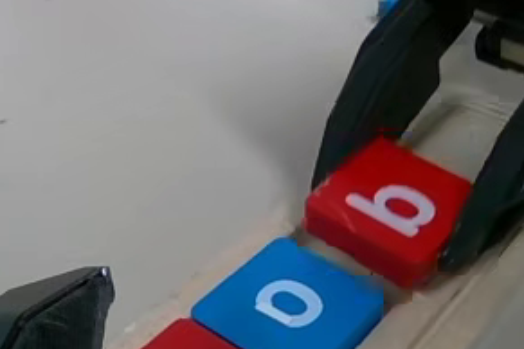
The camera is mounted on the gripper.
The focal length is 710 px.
(1) Numbering the items starting from the image's left edge, which gets number 1, the blue block at column 290, row 308 or the red letter block at column 388, row 209?
Solution: the blue block
(2) Would a line sliding down from the top of the photo reach the red letter block at column 388, row 209 before the blue block at column 290, row 308?
Solution: yes
(3) Suppose wrapping paper unrolled sideways across the frame reached the red letter block at column 388, row 209 first and the blue block at column 290, row 308 second. Which edge, left or right, did it start at?
Solution: right
